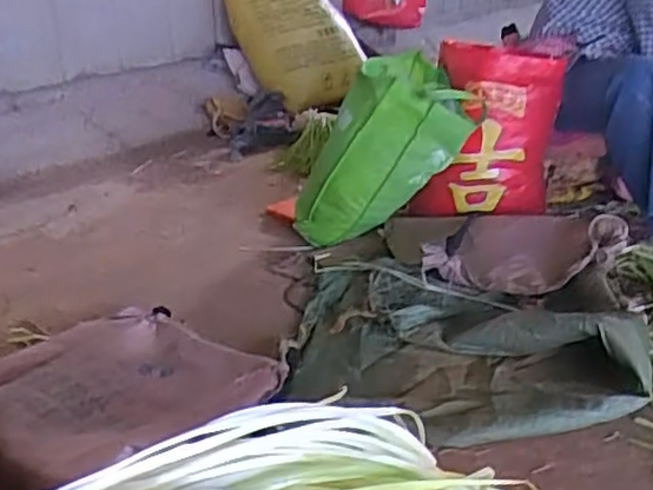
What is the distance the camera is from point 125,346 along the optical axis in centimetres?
106.5

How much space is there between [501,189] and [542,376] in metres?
0.511

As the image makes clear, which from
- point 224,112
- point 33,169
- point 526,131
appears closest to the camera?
point 526,131

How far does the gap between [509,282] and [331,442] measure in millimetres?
894

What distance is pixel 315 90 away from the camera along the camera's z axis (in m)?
2.349

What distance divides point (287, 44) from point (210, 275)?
1.189m

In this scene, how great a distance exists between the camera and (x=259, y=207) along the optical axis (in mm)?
1691

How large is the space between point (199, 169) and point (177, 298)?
2.393ft

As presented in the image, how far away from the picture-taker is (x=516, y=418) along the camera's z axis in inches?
36.87

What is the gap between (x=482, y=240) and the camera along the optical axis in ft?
4.332

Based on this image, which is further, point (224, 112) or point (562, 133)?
point (224, 112)

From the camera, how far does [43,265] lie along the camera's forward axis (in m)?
1.448

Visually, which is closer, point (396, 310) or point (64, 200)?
point (396, 310)

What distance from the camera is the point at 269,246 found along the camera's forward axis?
148.7cm

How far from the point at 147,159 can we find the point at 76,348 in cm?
101.7

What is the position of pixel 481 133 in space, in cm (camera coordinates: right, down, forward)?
(28.7, -20.6, 136.6)

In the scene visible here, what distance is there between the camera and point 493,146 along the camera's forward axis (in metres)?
1.392

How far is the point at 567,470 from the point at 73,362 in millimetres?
655

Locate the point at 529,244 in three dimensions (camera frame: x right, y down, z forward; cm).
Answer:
(35.6, -0.1, 129.0)

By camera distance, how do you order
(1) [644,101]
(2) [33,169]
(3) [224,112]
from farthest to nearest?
1. (3) [224,112]
2. (2) [33,169]
3. (1) [644,101]

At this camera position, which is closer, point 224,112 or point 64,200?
point 64,200

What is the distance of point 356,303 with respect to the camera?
3.965 feet

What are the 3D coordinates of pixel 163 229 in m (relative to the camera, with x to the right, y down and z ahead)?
(-0.343, -0.033, 1.587)
